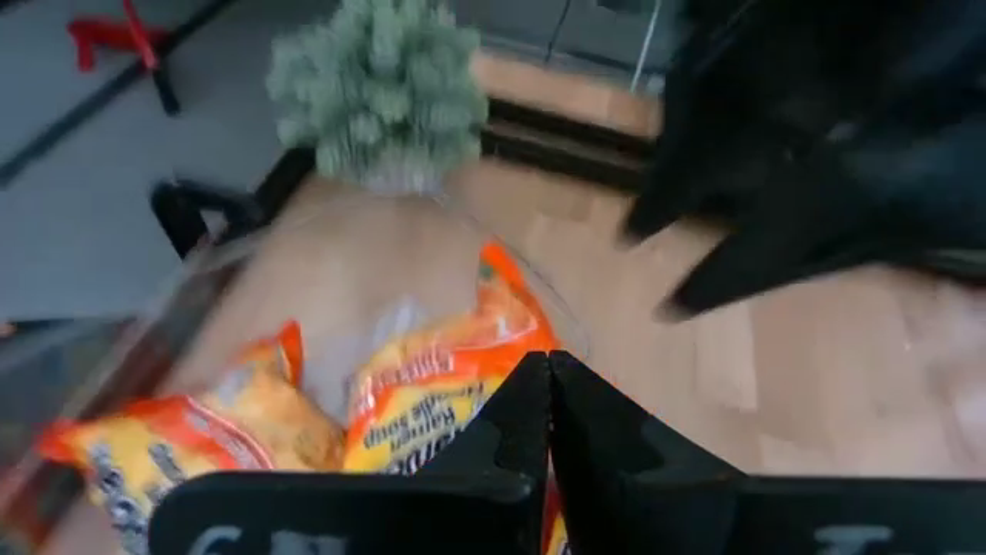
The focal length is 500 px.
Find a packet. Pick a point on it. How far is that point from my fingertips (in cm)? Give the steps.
Where the fingertips would meet: pixel (543, 369), depth ≈ 11.0 cm
Packet: pixel (429, 378), depth ≈ 25.4 cm
Ahead = object depth − fingertip depth = 25.4 − 11.0 = 14.4 cm
Right of the fingertips ≈ -4.5 cm
Down from the fingertips ≈ 3.0 cm
Total distance = √(ahead² + right² + down²) = √(14.4² + (-4.5)² + 3.0²) = 15.4 cm
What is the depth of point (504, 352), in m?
0.237
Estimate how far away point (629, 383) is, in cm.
35.3
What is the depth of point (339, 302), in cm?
35.8
